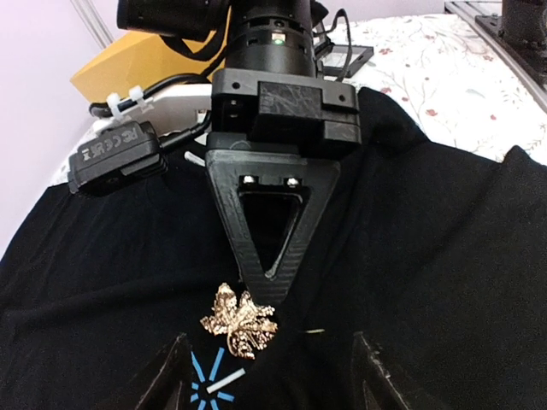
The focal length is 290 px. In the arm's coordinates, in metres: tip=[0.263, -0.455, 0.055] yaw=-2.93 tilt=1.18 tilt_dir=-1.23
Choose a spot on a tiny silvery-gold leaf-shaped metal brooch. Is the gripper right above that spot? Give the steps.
Tiny silvery-gold leaf-shaped metal brooch: at (248, 326)
Where the gripper would land: (303, 366)
Offset right in the image ≈ -0.023 m
Offset up in the image ≈ 0.020 m
Image right, in the arm's axes = (cos(yaw), sin(yaw)) = (cos(-2.93), sin(-2.93)) = (-0.978, -0.210)
Image up, in the arm's axes = (-sin(yaw), cos(yaw)) = (0.210, -0.978)
Move = offset right · image right + offset up · image up = -0.023 · (-0.978, -0.210) + 0.020 · (0.210, -0.978) = (0.027, -0.015) m
New position = tip + move = (0.263, -0.455) + (0.027, -0.015) = (0.290, -0.470) m
Length of the move = √(0.027² + (-0.015)²) = 0.031 m
Lined up (within 0.02 m)? 0.031 ≥ 0.02, so no
